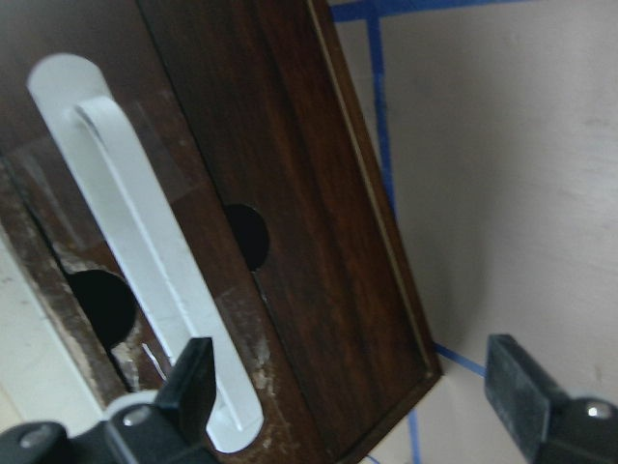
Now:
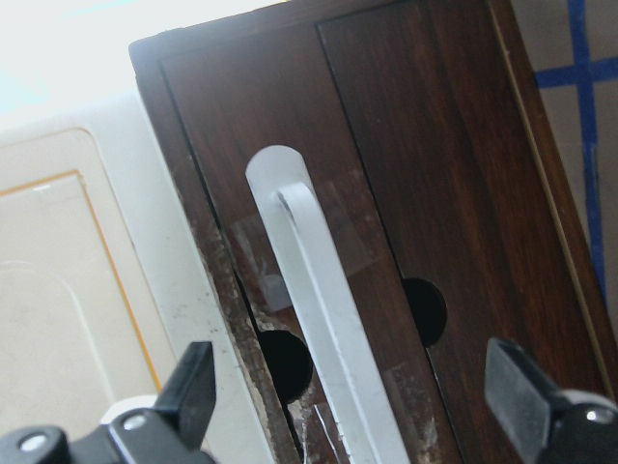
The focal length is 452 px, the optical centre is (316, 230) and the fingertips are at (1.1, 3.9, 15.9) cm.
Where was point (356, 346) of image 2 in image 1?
[185, 270]
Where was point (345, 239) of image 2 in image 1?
[160, 165]
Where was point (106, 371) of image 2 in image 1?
out of view
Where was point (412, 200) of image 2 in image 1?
[227, 125]
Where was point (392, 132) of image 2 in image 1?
[201, 52]
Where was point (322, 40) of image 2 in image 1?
out of view
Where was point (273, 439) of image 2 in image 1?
[100, 388]
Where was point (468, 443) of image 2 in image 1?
[297, 353]
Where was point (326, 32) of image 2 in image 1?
out of view
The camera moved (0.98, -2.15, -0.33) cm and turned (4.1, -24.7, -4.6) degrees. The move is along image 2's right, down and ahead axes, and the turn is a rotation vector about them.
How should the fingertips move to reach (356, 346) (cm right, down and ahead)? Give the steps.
In image 1: (185, 270)
Lens distortion: small
With the camera's turn undone = (185, 270) rotated by (-4.1, 24.7, 4.6) degrees = (379, 299)
Shift in y = 299 − 346 = -47 px
Pixels from centre = 299 − 230 = 69 px
Depth = (focal length × move down − pixels from centre × move ahead) / shift = (452 × (-2.15) − 69 × (-0.33)) / (-47) = (-971.8 − (-22.77)) / (-47) = -949.03 / (-47) = 20.2 cm
Right of the camera = (x − centre x) × depth / focal length = (356 − 316) × 20.2 / 452 = 1.8 cm
Down from the camera = (y − centre y) × depth / focal length = (346 − 230) × 20.2 / 452 = 5.2 cm
Offset = (right, down, depth) − fingertips = (1.8, 5.2, 20.2) − (1.1, 3.9, 15.9) = (0.7, 1.3, 4.3) cm
Between the fingers? no
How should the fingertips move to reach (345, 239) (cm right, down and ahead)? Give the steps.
In image 1: (160, 165)
Lens distortion: small
With the camera's turn undone = (160, 165) rotated by (-4.1, 24.7, 4.6) degrees = (365, 197)
Shift in y = 197 − 239 = -42 px
Pixels from centre = 197 − 230 = -33 px
Depth = (focal length × move down − pixels from centre × move ahead) / shift = (452 × (-2.15) − (-33) × (-0.33)) / (-42) = (-971.8 − 10.89) / (-42) = -982.69 / (-42) = 23.4 cm
Right of the camera = (x − centre x) × depth / focal length = (345 − 316) × 23.4 / 452 = 1.5 cm
Down from the camera = (y − centre y) × depth / focal length = (239 − 230) × 23.4 / 452 = 0.5 cm
Offset = (right, down, depth) − fingertips = (1.5, 0.5, 23.4) − (1.1, 3.9, 15.9) = (0.4, -3.4, 7.5) cm
Between the fingers? no
